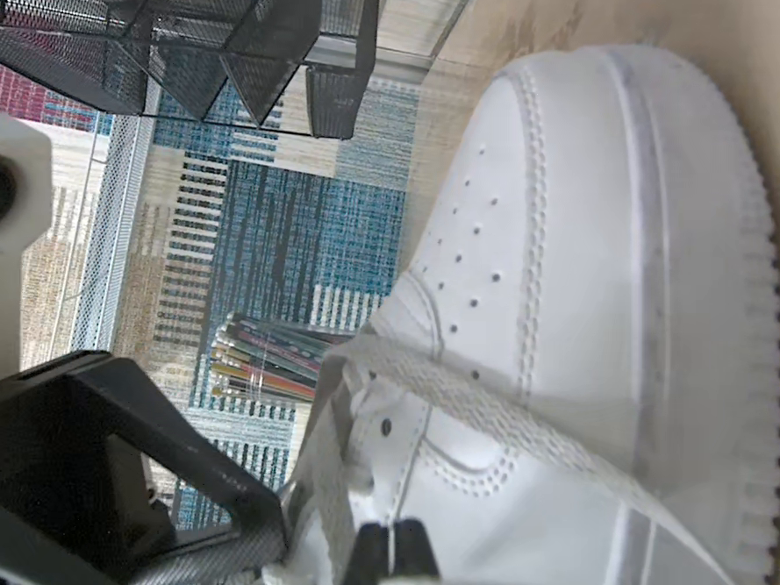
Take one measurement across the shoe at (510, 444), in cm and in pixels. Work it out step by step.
Actual size ≈ 10.4 cm
Endpoints: (333, 350), (766, 580)
Size in pixels = √((766 - 333)² + (580 - 350)²) = 490 px
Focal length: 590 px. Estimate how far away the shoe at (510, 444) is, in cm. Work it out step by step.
Depth = focal length × actual size / size in pixels = 590 × 10.4 / 490 = 12.5 cm
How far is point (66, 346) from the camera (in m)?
0.783
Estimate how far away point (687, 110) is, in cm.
12.6
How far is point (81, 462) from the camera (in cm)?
17.6
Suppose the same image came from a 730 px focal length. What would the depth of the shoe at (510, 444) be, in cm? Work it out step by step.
Depth = focal length × actual size / size in pixels = 730 × 10.4 / 490 = 15.5 cm
